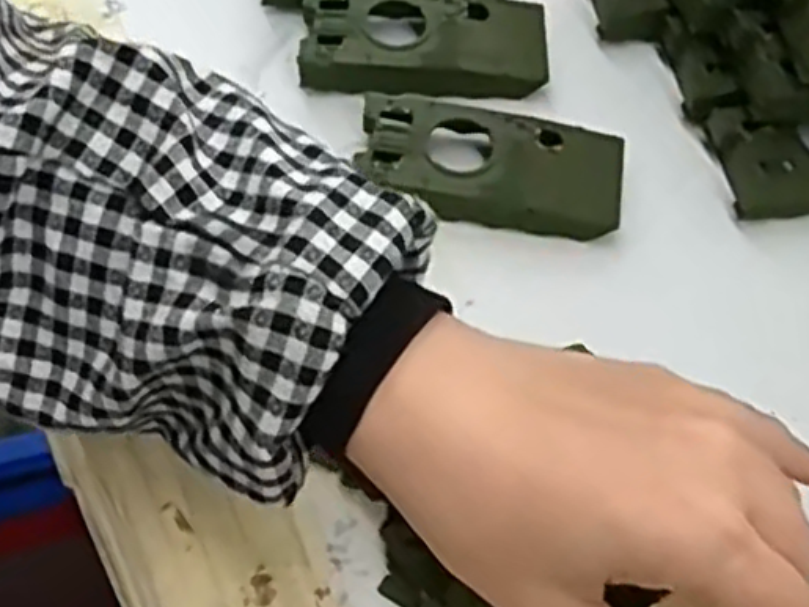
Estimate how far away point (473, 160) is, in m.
0.363
